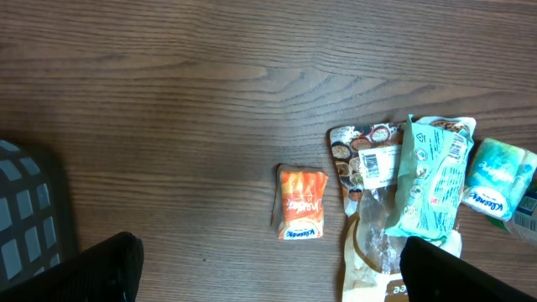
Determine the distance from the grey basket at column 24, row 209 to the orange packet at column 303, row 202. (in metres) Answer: 0.235
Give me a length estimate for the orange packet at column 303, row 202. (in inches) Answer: 3.0
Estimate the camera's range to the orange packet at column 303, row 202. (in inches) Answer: 10.8
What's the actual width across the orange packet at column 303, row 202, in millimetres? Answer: 51
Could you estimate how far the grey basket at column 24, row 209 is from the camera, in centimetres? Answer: 21.2
